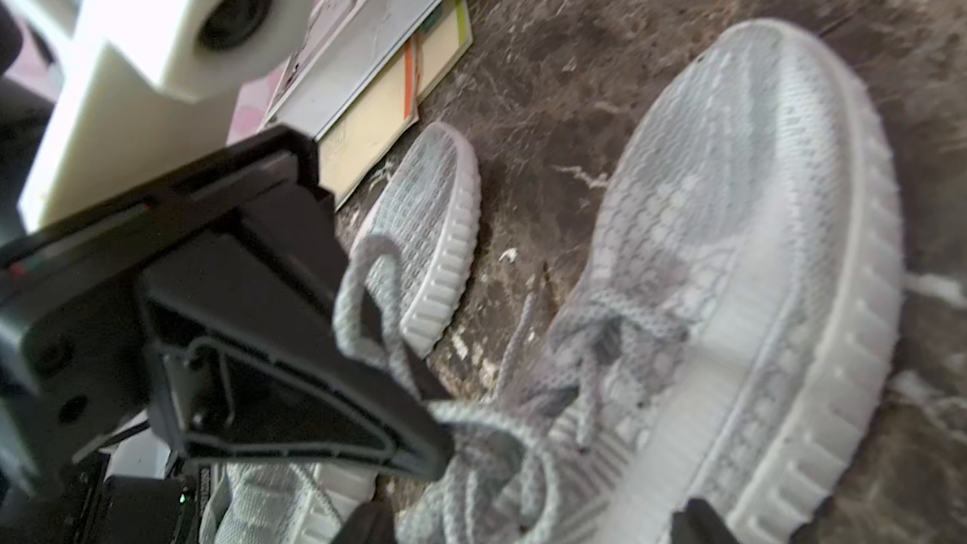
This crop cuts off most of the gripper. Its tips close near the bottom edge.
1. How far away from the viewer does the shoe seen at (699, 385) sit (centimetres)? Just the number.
14.1
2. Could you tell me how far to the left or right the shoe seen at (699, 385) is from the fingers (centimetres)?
right 4.5
